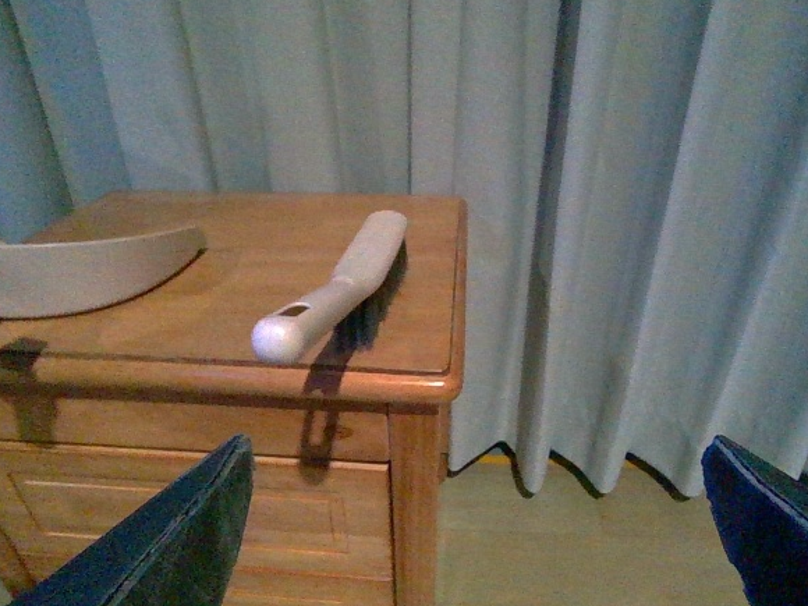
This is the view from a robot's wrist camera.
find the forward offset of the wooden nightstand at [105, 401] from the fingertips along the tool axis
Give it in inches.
The wooden nightstand at [105, 401] is 10.9 inches ahead.
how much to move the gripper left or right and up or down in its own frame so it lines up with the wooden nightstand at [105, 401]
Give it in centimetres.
Move 26.9 centimetres to the left and 19.9 centimetres down.
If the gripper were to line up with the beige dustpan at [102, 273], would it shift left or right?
It's left for the beige dustpan at [102, 273].
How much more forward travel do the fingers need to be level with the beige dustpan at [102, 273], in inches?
13.2 inches forward.
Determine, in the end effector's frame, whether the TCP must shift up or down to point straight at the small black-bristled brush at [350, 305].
Move down.
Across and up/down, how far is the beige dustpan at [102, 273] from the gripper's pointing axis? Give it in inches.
To center the beige dustpan at [102, 273] on the tool axis, the gripper moves 10.8 inches to the left and 4.5 inches down.
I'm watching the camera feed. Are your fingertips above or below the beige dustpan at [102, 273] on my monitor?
The fingertips appear below the beige dustpan at [102, 273] in the picture.
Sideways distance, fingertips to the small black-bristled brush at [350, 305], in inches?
About 2.3 inches to the left.
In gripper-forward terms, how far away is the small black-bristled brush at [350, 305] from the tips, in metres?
Looks like 0.231 metres.
